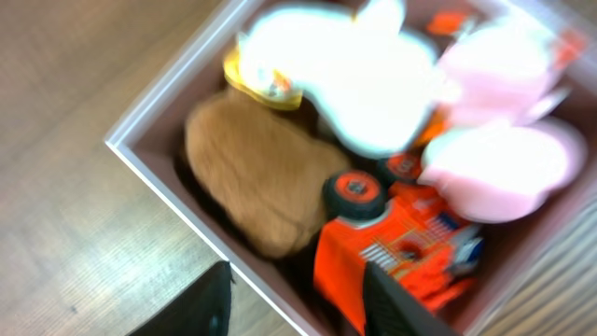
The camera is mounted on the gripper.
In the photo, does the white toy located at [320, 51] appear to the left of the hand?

no

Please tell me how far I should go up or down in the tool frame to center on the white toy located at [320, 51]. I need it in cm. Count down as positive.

-5.7

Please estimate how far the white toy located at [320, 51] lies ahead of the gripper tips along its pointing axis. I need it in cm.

10.6

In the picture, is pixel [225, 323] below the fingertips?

yes

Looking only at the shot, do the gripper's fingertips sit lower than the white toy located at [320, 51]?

yes

